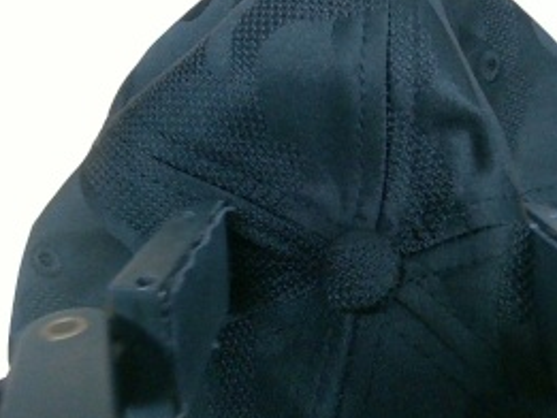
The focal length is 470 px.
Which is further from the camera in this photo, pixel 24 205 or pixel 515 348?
pixel 24 205

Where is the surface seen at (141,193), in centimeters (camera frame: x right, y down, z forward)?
(-2.7, -0.3, 9.8)

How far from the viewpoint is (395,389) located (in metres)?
0.087

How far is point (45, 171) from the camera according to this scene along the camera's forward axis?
0.207 m

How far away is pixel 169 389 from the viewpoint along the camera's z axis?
71 mm

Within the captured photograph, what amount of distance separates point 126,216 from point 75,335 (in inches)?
1.46

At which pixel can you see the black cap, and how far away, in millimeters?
(346, 139), 89 millimeters

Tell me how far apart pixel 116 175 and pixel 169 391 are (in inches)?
1.88

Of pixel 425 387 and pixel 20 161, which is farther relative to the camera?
pixel 20 161

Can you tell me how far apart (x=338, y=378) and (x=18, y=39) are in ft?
0.654

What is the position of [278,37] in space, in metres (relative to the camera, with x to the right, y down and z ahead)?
(0.000, -0.034, 0.091)

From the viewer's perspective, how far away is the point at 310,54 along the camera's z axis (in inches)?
3.51

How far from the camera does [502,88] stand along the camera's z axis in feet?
0.318

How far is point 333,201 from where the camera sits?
9.1 cm

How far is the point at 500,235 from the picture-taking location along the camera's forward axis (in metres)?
0.086

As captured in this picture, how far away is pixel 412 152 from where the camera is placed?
0.285 feet

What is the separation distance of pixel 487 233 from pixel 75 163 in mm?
175

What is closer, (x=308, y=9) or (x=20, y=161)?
(x=308, y=9)
